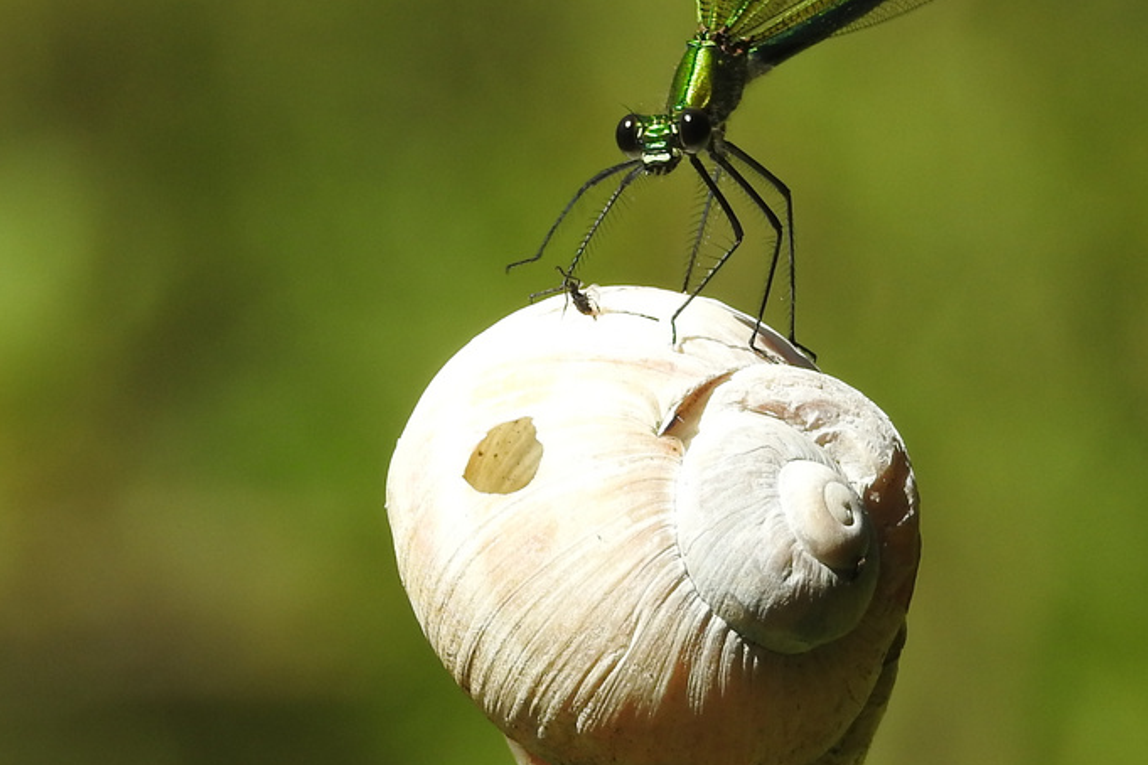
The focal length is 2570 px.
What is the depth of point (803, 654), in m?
0.166
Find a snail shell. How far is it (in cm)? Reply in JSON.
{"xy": [654, 545], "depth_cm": 16.5}
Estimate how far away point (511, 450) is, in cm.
17.1
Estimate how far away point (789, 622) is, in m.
0.164
